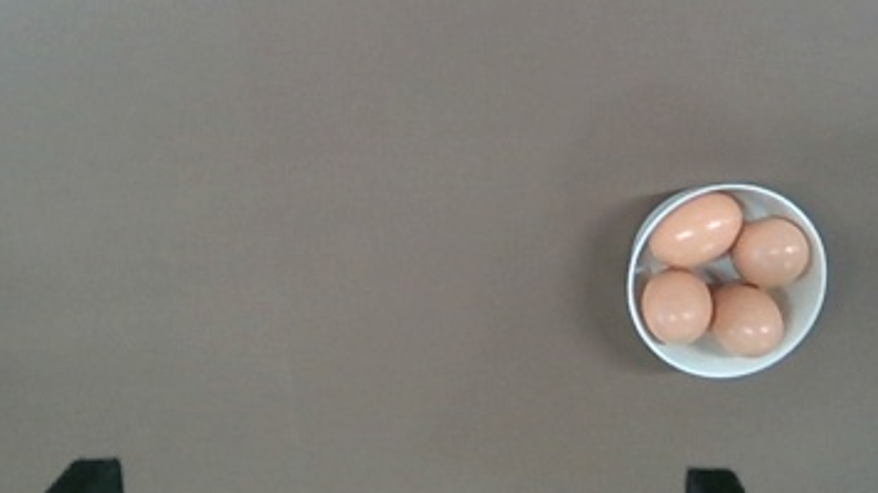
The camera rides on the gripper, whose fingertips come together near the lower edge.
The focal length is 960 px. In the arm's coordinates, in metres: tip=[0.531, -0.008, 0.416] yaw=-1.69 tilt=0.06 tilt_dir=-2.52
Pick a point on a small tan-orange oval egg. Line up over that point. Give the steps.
Small tan-orange oval egg: at (701, 228)
Where the gripper would land: (422, 129)
Offset right in the picture ~ 0.161 m
Offset up in the picture ~ -0.056 m
Picture right, in the arm's axes = (cos(yaw), sin(yaw)) = (cos(-1.69), sin(-1.69)) = (-0.119, -0.993)
Picture up, in the arm's axes = (-sin(yaw), cos(yaw)) = (0.993, -0.119)
Move = offset right * picture right + offset up * picture up = 0.161 * (-0.119, -0.993) + (-0.056) * (0.993, -0.119) = (-0.075, -0.153) m
Goal = tip + move = (0.531, -0.008) + (-0.075, -0.153) = (0.456, -0.161) m
Length of the move = sqrt((-0.075)**2 + (-0.153)**2) = 0.170 m
Lined up already (within 0.02 m)? 0.170 >= 0.02, so no
